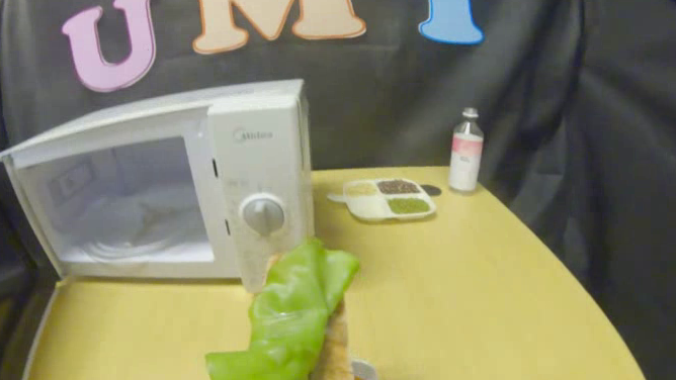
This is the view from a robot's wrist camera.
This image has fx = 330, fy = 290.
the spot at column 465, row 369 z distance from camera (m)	0.278
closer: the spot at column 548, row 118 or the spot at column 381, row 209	spot at column 381, row 209
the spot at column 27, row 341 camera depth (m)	0.232
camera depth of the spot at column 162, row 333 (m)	0.312
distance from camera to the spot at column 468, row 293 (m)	0.393
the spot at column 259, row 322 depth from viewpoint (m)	0.091
